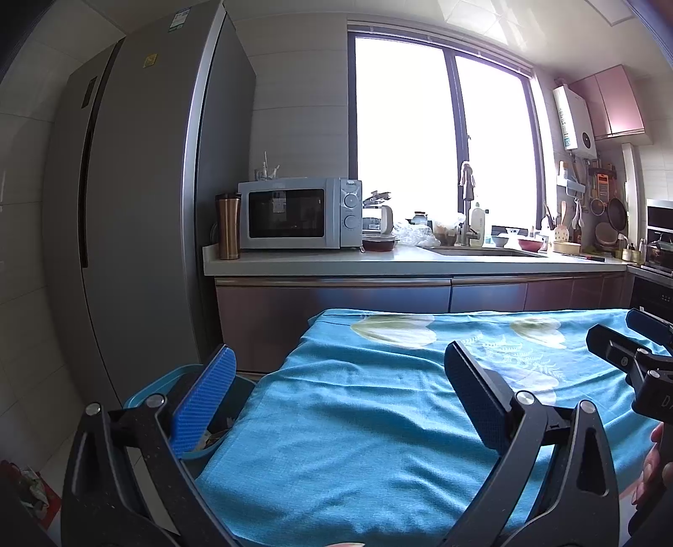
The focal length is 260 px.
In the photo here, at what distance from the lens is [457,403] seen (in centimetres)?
24.6

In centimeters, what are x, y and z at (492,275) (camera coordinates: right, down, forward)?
(50.4, 1.1, 75.0)

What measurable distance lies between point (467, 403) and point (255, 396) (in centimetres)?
26.0

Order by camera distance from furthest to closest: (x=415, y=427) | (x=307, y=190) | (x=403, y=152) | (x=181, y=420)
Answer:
1. (x=403, y=152)
2. (x=307, y=190)
3. (x=415, y=427)
4. (x=181, y=420)

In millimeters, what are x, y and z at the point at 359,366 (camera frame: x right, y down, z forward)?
(28, 129, 340)

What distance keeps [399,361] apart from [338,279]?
40.5 centimetres

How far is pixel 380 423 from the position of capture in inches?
8.86

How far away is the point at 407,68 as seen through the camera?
3.916ft

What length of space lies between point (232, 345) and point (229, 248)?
0.304 meters

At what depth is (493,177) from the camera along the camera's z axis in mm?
1363

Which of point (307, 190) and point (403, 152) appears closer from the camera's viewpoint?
point (307, 190)

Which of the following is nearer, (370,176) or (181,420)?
(181,420)

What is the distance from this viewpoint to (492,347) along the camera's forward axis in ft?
1.208

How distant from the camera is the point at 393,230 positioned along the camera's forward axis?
1223 millimetres

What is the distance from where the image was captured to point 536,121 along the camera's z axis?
4.109 feet

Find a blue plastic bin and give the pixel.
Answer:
(168, 381)

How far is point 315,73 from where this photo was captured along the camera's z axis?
3.542 ft

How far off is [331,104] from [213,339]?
3.940ft
